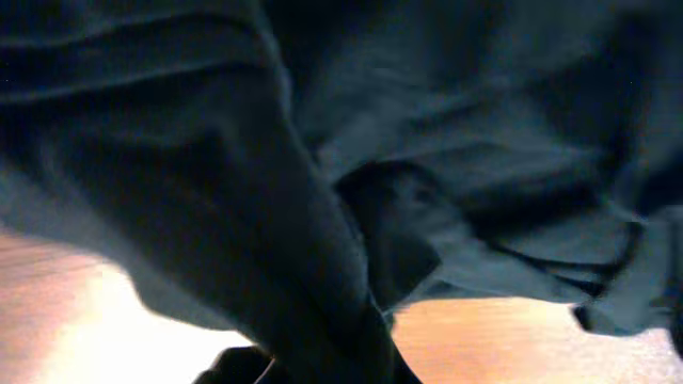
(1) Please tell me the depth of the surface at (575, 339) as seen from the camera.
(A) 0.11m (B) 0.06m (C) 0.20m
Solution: (C)
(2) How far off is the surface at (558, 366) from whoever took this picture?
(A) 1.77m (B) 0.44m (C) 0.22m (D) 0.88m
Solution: (C)
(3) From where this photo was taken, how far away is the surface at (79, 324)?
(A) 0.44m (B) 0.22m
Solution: (B)
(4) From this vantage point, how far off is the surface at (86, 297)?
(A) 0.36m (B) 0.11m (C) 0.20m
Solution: (C)
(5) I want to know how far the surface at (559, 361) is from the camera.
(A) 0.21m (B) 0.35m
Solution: (A)
